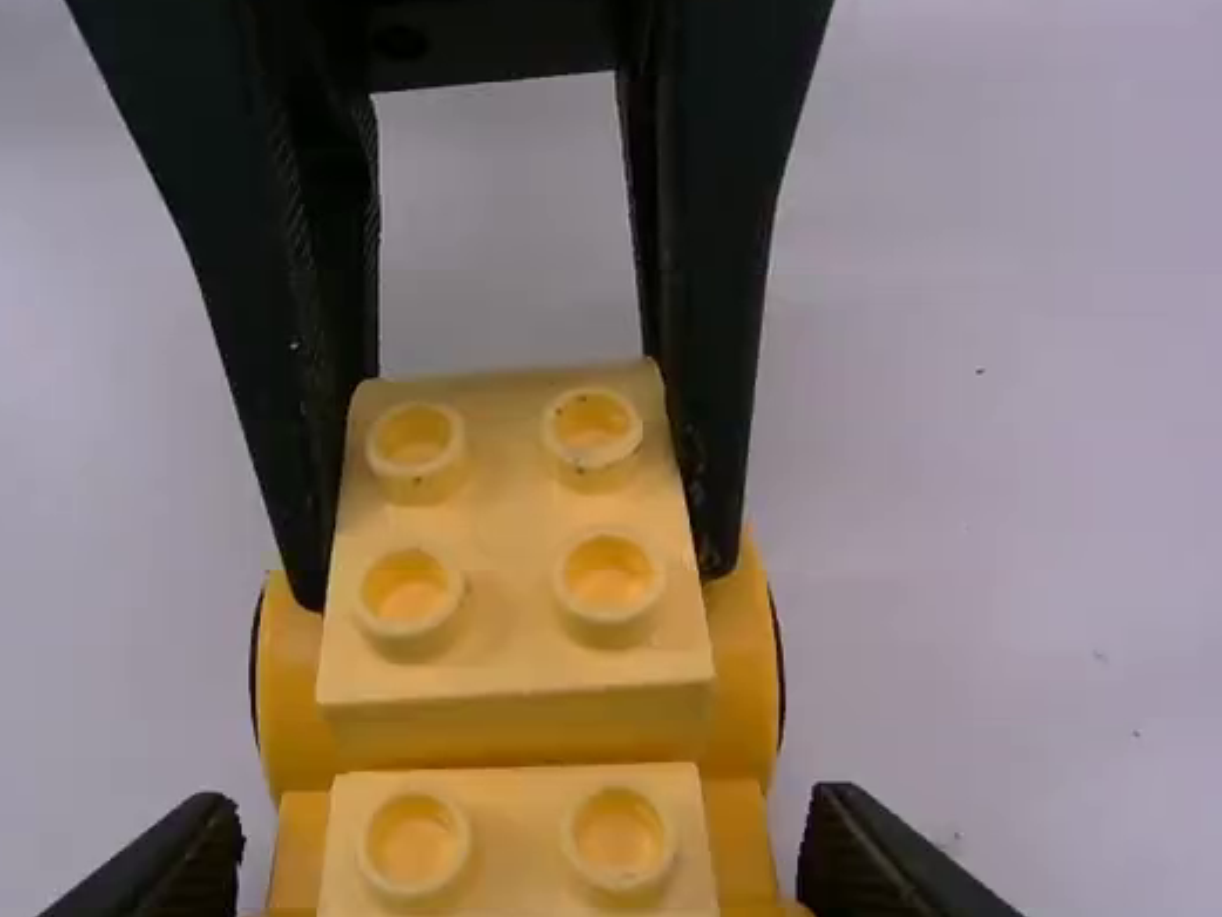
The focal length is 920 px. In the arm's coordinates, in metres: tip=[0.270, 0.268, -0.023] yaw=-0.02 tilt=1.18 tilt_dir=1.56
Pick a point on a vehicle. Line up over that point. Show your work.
Vehicle: pixel (517, 890)
Going straight down, the gripper lands at: (532, 842)
Offset right in the picture ≈ -0.001 m
Offset up in the picture ≈ -0.013 m
Picture right, in the arm's axes = (cos(yaw), sin(yaw)) = (cos(-0.02), sin(-0.02)) = (1.000, -0.020)
Picture up, in the arm's axes = (-sin(yaw), cos(yaw)) = (0.020, 1.000)
Move = offset right * picture right + offset up * picture up = -0.001 * (1.000, -0.020) + (-0.013) * (0.020, 1.000) = (-0.001, -0.013) m
Goal = tip + move = (0.270, 0.268) + (-0.001, -0.013) = (0.269, 0.255) m
Length of the move = sqrt((-0.001)^2 + (-0.013)^2) = 0.013 m
Lined up before moving (within 0.02 m)? 0.013 < 0.02, so yes
